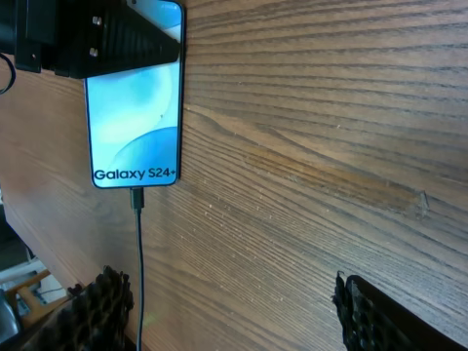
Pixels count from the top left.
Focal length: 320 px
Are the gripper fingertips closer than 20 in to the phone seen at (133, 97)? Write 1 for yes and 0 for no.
1
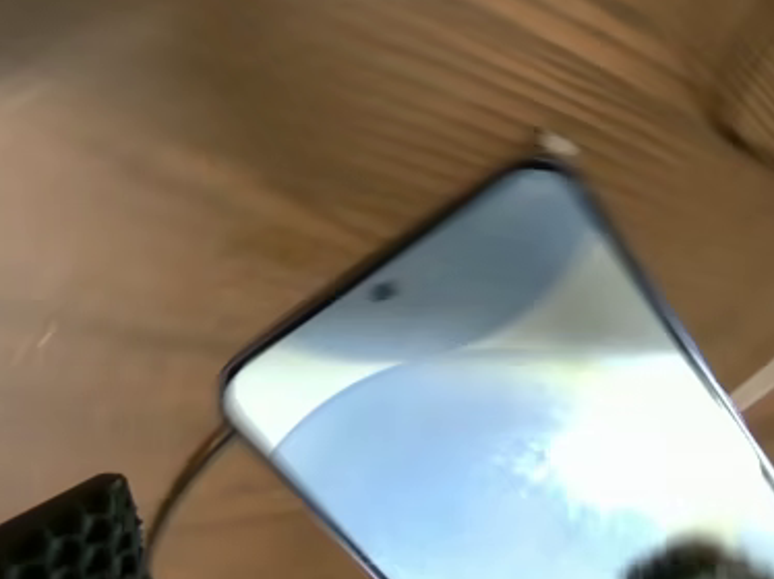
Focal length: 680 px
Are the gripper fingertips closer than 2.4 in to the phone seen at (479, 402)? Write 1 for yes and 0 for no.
1
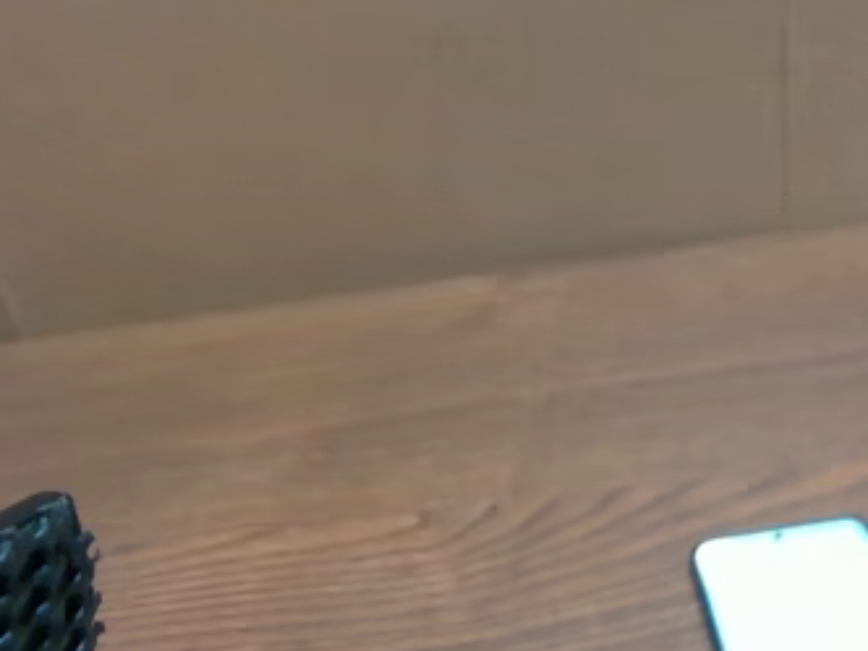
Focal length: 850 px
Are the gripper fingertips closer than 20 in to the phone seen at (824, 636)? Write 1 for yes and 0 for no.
1
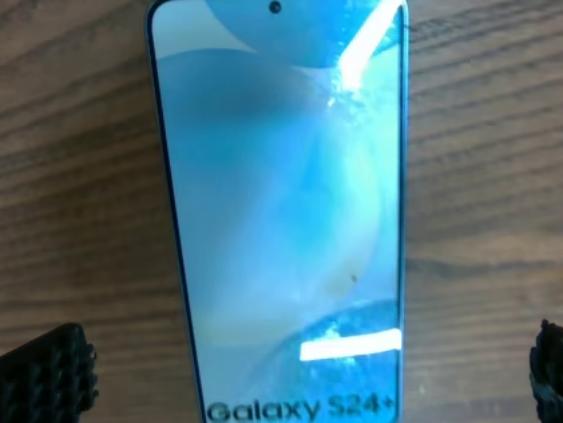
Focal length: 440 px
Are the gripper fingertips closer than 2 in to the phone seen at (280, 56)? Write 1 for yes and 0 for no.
0
